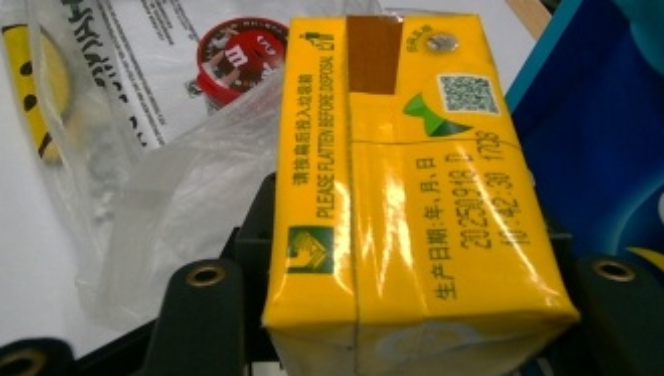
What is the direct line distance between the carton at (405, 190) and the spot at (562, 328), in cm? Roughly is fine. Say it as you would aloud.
Three centimetres

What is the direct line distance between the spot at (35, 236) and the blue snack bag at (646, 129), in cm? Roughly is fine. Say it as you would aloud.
Thirty centimetres

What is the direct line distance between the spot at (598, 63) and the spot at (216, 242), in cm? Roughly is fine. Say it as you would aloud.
Nineteen centimetres

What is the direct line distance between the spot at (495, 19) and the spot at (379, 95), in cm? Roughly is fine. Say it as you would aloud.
Thirty-nine centimetres

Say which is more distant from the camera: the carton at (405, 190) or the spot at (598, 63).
The spot at (598, 63)

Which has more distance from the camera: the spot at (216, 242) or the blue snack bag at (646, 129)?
The spot at (216, 242)

